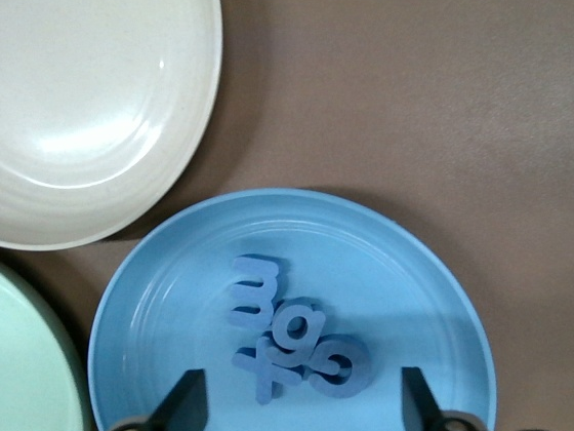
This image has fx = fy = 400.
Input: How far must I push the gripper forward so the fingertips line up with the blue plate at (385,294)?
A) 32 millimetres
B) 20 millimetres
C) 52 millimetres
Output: A
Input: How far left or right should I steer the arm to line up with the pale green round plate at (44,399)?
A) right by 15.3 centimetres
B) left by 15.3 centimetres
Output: B
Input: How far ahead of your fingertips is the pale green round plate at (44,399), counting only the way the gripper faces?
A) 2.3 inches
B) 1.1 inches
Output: A
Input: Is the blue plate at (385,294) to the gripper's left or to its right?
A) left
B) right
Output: B
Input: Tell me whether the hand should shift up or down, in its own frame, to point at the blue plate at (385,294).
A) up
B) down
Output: A
